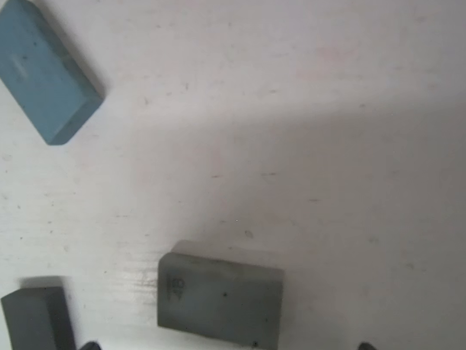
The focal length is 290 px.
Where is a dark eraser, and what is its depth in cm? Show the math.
Position in the image: (37, 330)
Edge pixels: (11, 346), (73, 331)
Size in pixels = sqrt((73 - 11)^2 + (346 - 331)^2) = 64 px
Actual size: about 2.7 cm
Distance = focal length * actual size / size in pixels = 290 * 2.7 / 64 = 12.2 cm
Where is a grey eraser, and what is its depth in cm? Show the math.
Position in the image: (221, 300)
Edge pixels: (156, 291), (281, 311)
Size in pixels = sqrt((281 - 156)^2 + (311 - 291)^2) = 127 px
Actual size: about 4.4 cm
Distance = focal length * actual size / size in pixels = 290 * 4.4 / 127 = 10.0 cm
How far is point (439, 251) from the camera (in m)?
0.091
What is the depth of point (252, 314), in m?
0.098
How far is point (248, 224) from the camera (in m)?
0.104
